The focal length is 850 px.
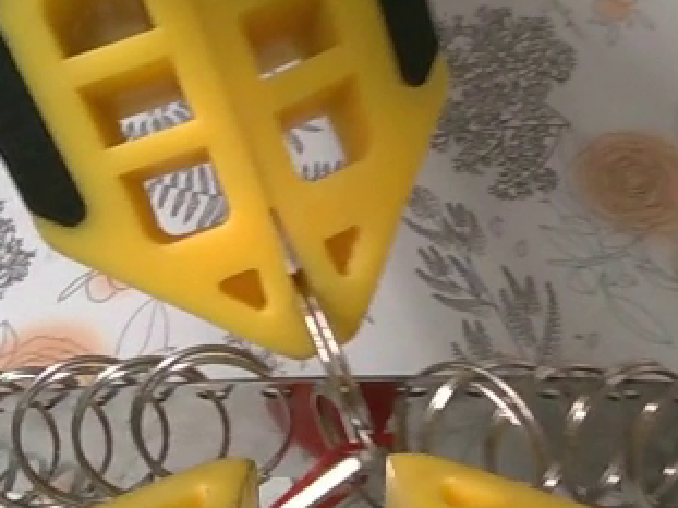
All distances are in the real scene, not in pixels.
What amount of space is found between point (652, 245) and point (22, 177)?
0.710ft

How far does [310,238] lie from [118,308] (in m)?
0.165

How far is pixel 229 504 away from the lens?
0.262 feet

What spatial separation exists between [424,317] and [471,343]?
0.051 feet

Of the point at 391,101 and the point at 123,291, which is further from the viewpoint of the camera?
the point at 123,291

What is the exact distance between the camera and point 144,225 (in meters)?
0.100

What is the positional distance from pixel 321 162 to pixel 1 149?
193mm

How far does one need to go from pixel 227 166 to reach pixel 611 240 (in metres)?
0.195

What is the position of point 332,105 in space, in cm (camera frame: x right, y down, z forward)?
(-0.1, -1.9, 10.6)

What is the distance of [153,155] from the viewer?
9.6 cm

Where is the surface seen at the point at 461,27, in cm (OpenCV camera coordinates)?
(4.5, -8.4, 31.1)

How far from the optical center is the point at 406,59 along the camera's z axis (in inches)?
3.93

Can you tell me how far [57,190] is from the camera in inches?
3.74

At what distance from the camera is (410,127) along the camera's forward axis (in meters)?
0.103

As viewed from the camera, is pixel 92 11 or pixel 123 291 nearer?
pixel 92 11

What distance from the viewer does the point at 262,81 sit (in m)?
0.096

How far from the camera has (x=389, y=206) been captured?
107mm

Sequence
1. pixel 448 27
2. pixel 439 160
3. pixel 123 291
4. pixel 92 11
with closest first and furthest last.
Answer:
pixel 92 11 < pixel 123 291 < pixel 439 160 < pixel 448 27

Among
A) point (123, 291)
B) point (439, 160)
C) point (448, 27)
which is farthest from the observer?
point (448, 27)

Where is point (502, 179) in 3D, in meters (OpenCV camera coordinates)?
(0.053, -0.024, 0.278)

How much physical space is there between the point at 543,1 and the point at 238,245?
25.2cm

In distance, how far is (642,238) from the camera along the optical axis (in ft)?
0.875
